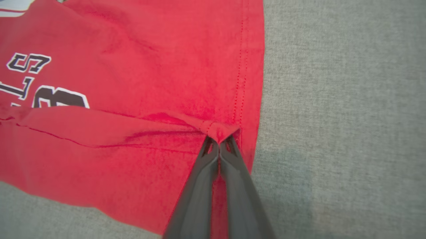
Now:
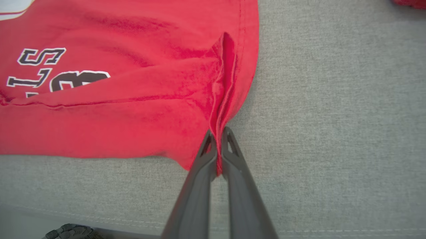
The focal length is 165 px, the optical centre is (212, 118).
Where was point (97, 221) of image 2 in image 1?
out of view
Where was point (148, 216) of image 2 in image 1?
out of view
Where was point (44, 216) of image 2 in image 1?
out of view
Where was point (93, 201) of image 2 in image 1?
out of view
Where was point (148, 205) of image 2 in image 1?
out of view
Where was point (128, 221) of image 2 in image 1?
out of view
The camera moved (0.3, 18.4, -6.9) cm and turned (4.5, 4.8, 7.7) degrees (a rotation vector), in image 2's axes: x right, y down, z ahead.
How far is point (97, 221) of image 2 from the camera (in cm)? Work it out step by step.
Match in image 1: out of view, so can't triangulate
Estimated depth ≈ 15.2 cm
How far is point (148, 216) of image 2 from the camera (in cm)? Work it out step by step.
Match in image 1: out of view, so can't triangulate
Estimated depth ≈ 14.5 cm
